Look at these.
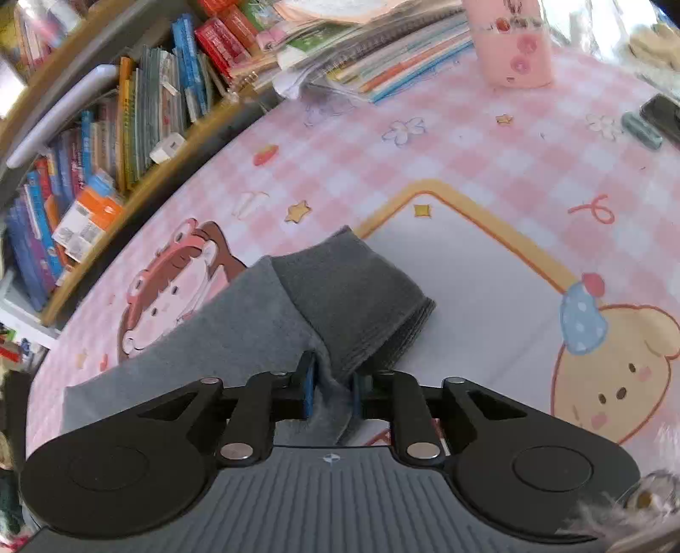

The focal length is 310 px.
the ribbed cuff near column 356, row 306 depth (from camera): 6.1in.
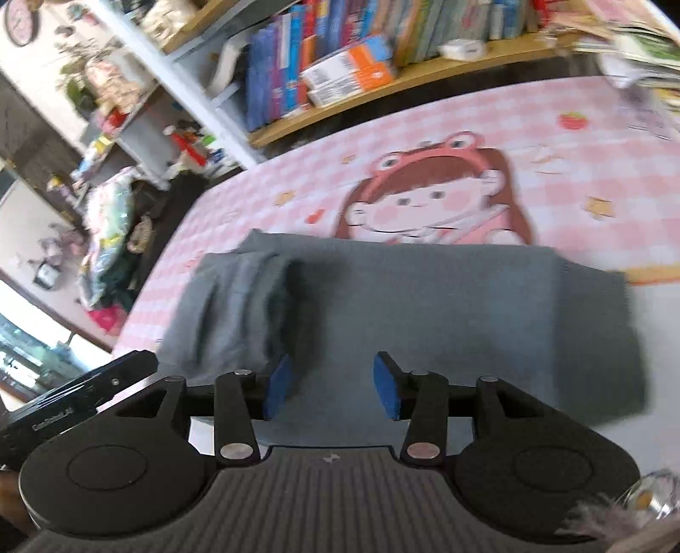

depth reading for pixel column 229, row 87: 22.0in.
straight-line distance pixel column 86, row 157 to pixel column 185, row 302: 39.2in.
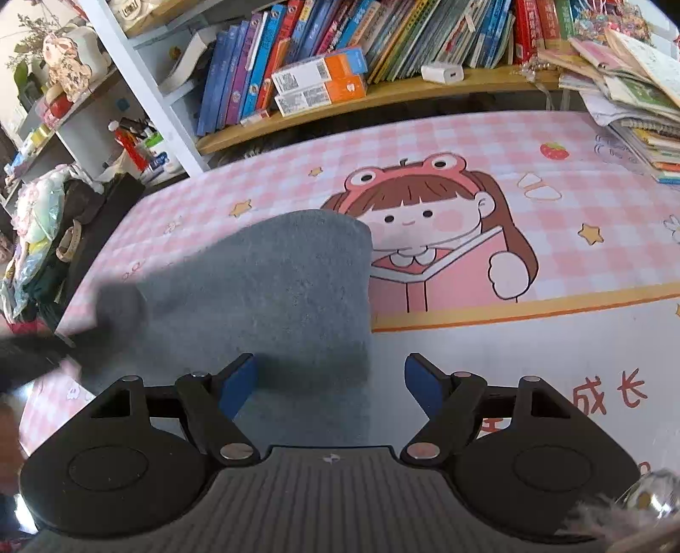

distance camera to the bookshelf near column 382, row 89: 16.8in.
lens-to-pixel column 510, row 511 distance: 1.4in.
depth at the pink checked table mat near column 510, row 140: 12.3in.
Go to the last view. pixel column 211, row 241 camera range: 14.9in.
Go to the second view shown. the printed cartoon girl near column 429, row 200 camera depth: 11.4in.
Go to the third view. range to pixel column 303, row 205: 14.0in.
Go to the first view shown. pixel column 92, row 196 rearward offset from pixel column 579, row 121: 8.8in.
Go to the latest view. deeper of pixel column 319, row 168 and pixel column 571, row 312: Pixel column 319, row 168.
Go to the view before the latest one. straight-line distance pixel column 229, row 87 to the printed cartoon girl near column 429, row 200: 20.8in.
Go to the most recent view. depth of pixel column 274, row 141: 21.9in.
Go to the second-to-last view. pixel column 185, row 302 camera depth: 12.3in.
